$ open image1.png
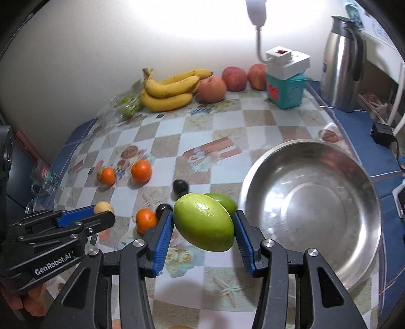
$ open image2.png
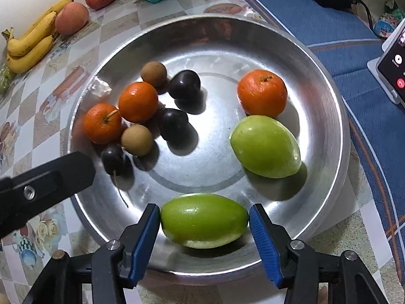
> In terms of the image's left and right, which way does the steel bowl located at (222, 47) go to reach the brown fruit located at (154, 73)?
left
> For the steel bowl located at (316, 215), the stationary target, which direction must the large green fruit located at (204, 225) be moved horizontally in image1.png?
right
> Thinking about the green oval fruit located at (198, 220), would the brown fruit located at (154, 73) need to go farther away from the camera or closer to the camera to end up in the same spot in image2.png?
closer
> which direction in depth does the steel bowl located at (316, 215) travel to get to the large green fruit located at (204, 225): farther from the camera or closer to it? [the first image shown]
closer
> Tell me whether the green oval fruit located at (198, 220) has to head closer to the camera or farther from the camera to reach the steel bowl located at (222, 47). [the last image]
farther
